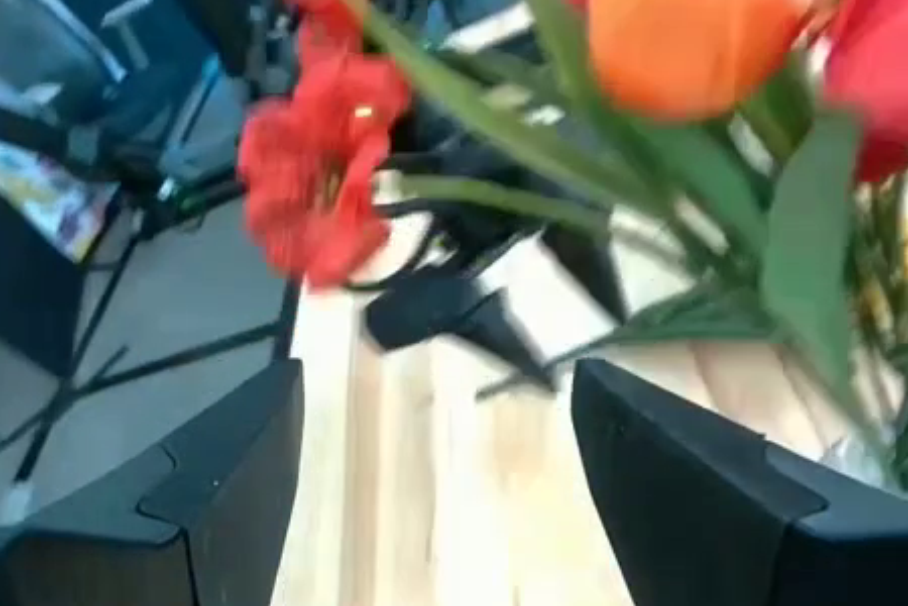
how far ahead of the gripper tips is the red flower near (317, 136) along its axis
Give it in cm. Reply in plain English.
Something like 19.3 centimeters.
I'm aiming for the red flower near (317, 136): left or right from here? Reply in plain English.
For the red flower near (317, 136), it's left.
Up or down, and how much, to bring the fingers in line with the red flower near (317, 136) in the wrist camera picture (cm)? Reply in plain English.
Just 1.5 centimeters up.
